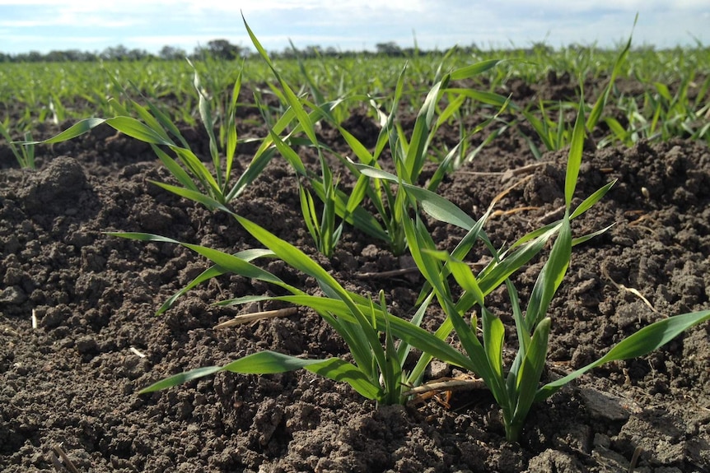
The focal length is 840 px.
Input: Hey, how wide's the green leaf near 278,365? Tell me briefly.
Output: Close to 8 mm.
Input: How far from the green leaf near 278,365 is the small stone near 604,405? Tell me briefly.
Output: About 156 mm apart.
